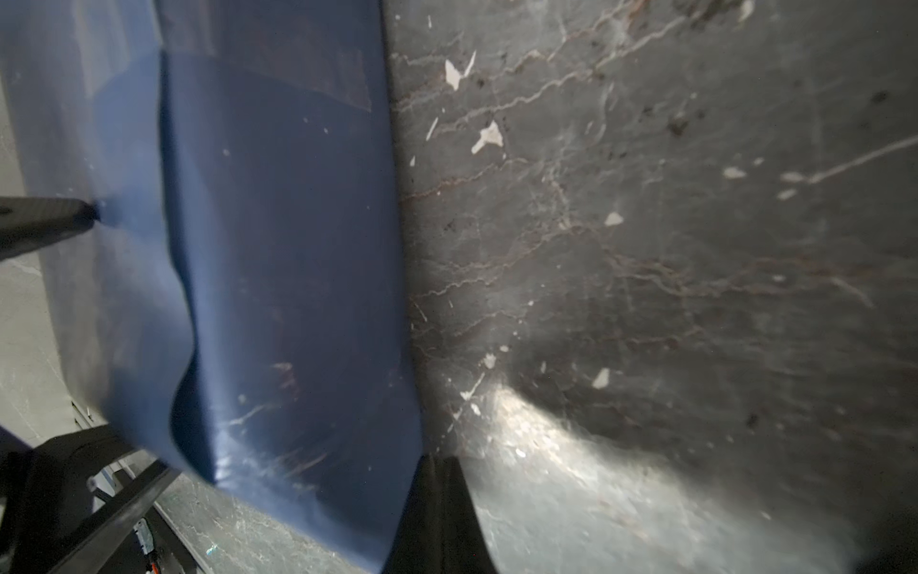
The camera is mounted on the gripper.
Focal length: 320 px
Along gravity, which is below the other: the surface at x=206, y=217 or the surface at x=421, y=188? It's the surface at x=421, y=188.
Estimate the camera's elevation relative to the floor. It's 10.6 cm up.
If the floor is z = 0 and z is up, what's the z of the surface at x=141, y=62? Its height is 7.5 cm.
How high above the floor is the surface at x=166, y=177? Its height is 7.6 cm.
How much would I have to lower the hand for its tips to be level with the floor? The tips are 3.3 cm up.
